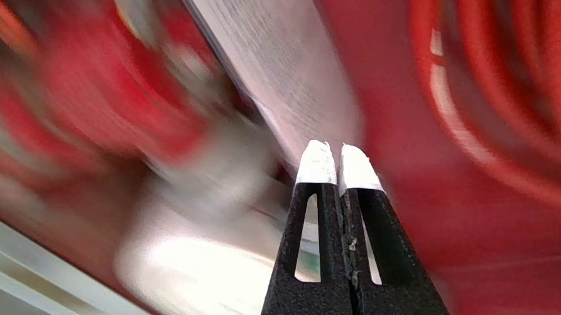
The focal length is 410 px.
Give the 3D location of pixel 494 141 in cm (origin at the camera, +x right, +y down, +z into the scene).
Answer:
(15.6, -1.2, 28.8)

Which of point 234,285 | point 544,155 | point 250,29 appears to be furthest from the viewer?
point 234,285

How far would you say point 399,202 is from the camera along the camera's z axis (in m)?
0.45

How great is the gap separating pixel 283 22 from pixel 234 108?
0.283 ft

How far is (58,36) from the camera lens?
233 millimetres

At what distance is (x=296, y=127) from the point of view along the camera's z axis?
0.23 metres

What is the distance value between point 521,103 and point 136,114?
24.3 centimetres

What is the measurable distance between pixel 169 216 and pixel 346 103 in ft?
0.63

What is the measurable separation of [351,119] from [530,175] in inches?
5.51

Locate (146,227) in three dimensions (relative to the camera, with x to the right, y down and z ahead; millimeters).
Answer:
(-125, 66, 384)

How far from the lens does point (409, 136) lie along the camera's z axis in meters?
0.38

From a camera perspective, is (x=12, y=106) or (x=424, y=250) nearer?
(x=12, y=106)

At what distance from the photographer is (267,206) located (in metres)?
0.39

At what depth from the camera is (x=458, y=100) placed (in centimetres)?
27.2

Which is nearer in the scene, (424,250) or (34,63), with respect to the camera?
(34,63)

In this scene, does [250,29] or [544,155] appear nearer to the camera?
[250,29]

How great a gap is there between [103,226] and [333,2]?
303 mm

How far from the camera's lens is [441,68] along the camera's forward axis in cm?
25.9

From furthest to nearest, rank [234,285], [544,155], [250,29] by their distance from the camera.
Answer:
[234,285], [544,155], [250,29]

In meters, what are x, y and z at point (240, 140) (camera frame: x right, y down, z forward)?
(-0.029, -0.013, 0.311)

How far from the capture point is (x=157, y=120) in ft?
0.85

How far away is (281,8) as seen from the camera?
239 millimetres

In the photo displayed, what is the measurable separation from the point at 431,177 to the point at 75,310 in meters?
0.38
